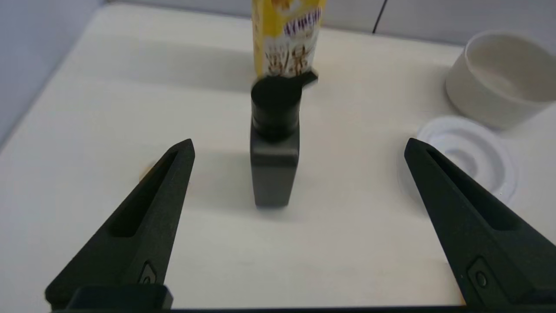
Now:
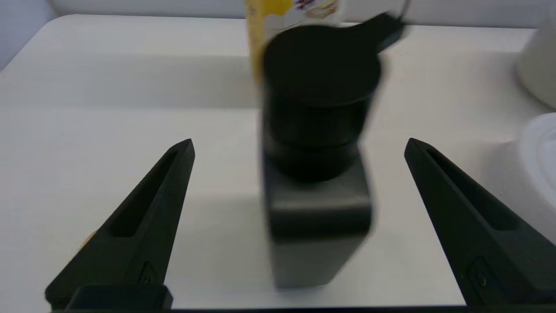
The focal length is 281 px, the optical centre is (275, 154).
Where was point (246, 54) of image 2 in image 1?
[251, 50]
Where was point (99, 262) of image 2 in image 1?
on the gripper
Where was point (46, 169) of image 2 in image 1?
[108, 124]
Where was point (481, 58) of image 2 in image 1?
[424, 69]
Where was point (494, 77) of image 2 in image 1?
[429, 85]
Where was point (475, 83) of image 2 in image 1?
[414, 88]
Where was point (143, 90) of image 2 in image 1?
[172, 72]
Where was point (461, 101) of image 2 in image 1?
[400, 101]
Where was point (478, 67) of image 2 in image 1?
[420, 76]
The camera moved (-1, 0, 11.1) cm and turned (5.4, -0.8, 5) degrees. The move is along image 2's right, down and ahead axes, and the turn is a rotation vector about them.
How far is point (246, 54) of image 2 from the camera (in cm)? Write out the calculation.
Match in image 1: (251, 50)
Lens distortion: small
With the camera's turn undone = (251, 50) rotated by (-5.4, 0.8, -5) degrees = (248, 81)
Disparity in y = 81 - 54 = 27 px
Pixels from centre = 81 - 154 = -73 px
Depth = (focal length * move down - pixels from centre * move ahead) / disparity = (281 * 0 - (-73) * 11.1) / 27 = (0 - (-810.3)) / 27 = 810.3 / 27 = 30.0 cm
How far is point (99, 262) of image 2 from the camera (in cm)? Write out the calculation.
Match in image 1: it moves with the camera, so can't triangulate
Estimated depth ≈ 6.6 cm
